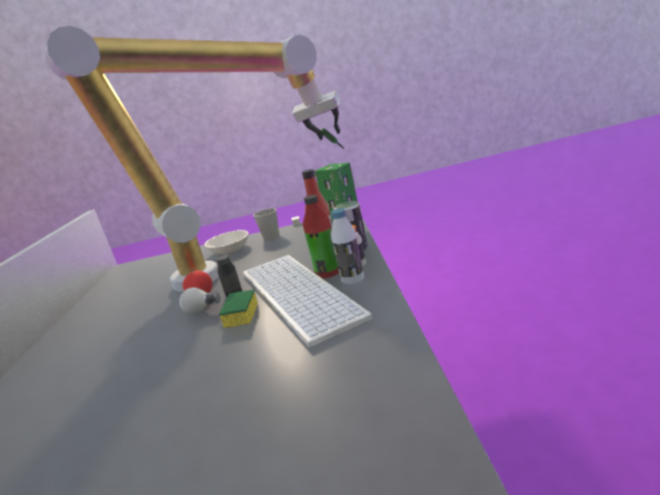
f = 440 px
From the viewpoint, point (646, 303) is farther than the bottle at (345, 248) by approximately 0.74 m.
The distance from the camera to the bowl at (226, 240) comes out to 1.41 m.
Of the sponge at (238, 308) and the cup at (267, 224), the one with the larger depth is the cup.
Seen from the camera, point (294, 265) lies at a depth of 1.09 m.
The actual distance between the bottle at (345, 248) and the sponge at (238, 308) is close to 0.25 m.
From the lens, point (296, 234) is about 1.38 m away.
In this image, the depth of point (245, 67) is roughly 1.11 m.
